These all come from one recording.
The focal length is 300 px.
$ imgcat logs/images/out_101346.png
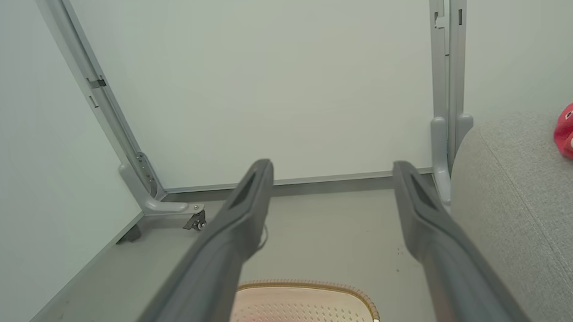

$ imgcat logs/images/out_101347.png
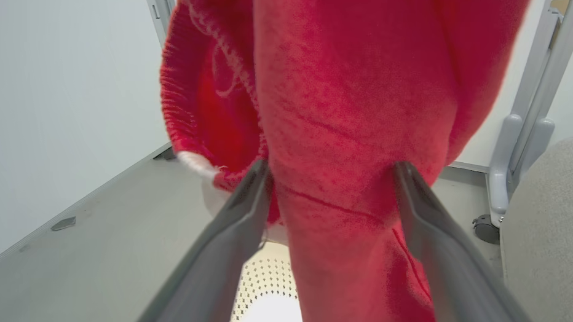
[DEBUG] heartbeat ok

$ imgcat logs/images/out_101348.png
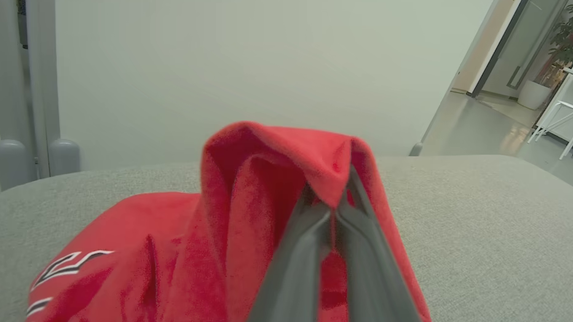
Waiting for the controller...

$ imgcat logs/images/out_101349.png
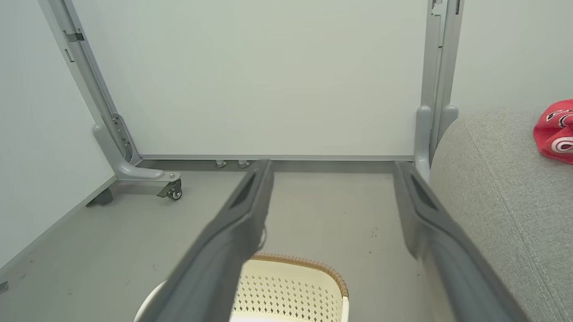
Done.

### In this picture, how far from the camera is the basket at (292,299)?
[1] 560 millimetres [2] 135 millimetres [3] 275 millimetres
[1] 560 millimetres

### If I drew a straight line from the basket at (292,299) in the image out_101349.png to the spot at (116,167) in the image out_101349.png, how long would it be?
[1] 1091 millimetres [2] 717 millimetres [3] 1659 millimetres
[2] 717 millimetres

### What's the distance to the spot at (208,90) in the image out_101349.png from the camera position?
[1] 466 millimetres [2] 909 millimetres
[2] 909 millimetres

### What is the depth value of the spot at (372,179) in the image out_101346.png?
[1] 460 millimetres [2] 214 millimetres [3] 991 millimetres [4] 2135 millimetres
[3] 991 millimetres

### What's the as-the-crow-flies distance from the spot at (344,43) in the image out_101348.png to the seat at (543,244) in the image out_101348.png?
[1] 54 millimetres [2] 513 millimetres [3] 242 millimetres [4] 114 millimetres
[2] 513 millimetres

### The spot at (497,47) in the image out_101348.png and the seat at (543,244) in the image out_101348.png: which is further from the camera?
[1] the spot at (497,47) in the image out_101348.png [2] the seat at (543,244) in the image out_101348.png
[1] the spot at (497,47) in the image out_101348.png

